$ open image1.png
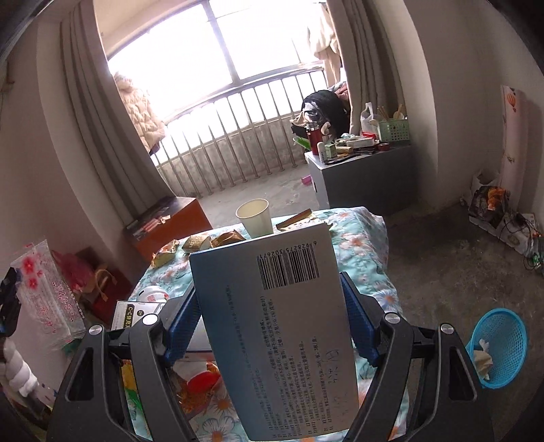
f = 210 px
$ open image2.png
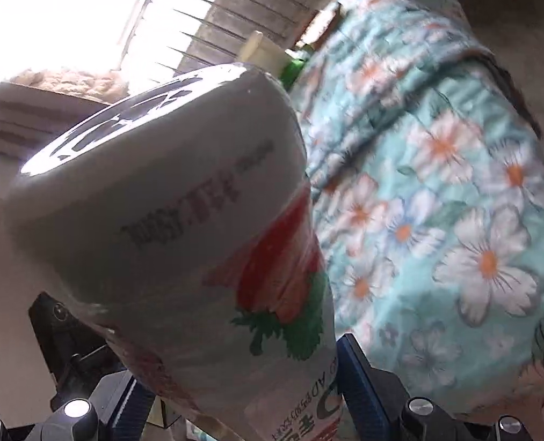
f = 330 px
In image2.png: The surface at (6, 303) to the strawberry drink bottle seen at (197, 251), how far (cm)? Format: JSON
{"result_cm": 201.2}
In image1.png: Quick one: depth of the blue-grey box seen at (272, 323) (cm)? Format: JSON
{"result_cm": 8.6}
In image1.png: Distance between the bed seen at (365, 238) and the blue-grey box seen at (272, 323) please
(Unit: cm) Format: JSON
{"result_cm": 36.7}
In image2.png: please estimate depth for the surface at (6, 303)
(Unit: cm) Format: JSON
{"result_cm": 136.5}
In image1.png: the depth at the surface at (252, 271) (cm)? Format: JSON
{"result_cm": 9.2}
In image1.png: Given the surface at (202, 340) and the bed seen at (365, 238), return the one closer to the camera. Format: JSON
{"result": "surface at (202, 340)"}
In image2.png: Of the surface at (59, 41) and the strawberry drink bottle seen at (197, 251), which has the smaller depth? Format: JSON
{"result": "strawberry drink bottle seen at (197, 251)"}
